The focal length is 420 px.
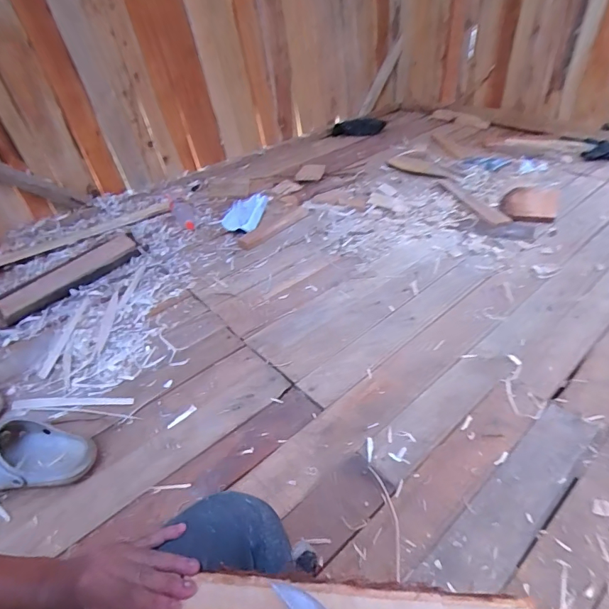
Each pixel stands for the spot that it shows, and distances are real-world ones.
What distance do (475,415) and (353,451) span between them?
0.242 meters

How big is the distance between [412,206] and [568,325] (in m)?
0.630

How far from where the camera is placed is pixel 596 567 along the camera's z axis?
58.1 centimetres

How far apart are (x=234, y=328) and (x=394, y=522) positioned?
1.838 ft

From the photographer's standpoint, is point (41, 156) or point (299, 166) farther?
point (299, 166)

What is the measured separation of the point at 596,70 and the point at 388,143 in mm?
837

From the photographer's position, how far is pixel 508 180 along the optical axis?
150.1 cm

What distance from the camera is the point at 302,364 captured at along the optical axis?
915 mm

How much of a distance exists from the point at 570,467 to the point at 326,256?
78.3cm

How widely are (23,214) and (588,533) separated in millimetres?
1655

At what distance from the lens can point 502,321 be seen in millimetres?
973

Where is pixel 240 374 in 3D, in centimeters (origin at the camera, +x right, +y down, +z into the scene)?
(-13.9, 15.1, 90.6)

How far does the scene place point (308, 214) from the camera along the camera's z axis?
4.673ft

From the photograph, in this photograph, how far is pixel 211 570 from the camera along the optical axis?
0.392 m

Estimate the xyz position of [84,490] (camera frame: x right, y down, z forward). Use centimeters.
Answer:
(-38.4, 32.3, 73.1)

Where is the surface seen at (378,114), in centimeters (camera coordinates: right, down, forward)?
(39.3, -100.6, 222.3)

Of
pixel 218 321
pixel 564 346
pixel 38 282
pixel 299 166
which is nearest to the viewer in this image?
pixel 564 346

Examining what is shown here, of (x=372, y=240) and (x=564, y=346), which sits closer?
(x=564, y=346)

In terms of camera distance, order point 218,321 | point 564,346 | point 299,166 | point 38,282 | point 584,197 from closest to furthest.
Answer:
point 564,346 < point 218,321 < point 38,282 < point 584,197 < point 299,166

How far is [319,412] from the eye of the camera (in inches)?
32.26

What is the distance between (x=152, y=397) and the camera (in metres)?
0.866

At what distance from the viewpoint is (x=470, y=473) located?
69.9 cm

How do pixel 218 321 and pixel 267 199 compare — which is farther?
pixel 267 199
